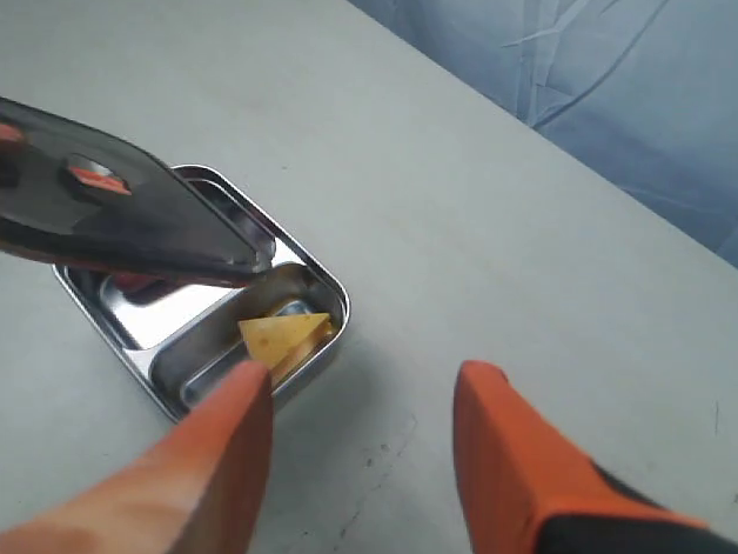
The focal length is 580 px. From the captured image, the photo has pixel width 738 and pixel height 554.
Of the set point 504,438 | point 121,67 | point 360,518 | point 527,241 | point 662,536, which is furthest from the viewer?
point 121,67

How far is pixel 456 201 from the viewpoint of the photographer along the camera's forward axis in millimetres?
555

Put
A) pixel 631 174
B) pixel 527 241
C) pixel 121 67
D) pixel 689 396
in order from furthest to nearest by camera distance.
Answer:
pixel 121 67 > pixel 631 174 > pixel 527 241 > pixel 689 396

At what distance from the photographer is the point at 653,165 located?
0.58m

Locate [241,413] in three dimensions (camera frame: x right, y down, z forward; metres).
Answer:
(-0.020, 0.022, 0.094)

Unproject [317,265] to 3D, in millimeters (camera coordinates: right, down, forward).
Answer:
(-38, -9, 435)

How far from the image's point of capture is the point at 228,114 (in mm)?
624

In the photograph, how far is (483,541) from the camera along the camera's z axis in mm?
101

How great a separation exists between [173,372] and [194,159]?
9.82 inches

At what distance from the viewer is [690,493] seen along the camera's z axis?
1.348 feet

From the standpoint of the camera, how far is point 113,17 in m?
0.72

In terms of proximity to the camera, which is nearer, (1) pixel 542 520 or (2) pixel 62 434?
(1) pixel 542 520

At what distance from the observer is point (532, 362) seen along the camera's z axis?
464mm

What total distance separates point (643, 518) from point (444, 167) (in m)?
0.53

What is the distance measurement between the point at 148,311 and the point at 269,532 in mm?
203

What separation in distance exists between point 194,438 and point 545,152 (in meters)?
0.56

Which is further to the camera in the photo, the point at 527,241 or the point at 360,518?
the point at 527,241

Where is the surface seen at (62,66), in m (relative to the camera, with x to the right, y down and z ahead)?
(-0.356, -0.245, 0.671)

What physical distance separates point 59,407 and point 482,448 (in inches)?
17.14

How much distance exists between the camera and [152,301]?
19.27 inches

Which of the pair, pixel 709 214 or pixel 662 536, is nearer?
pixel 662 536

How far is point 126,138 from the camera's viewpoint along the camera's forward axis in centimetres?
60.4

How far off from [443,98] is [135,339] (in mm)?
403
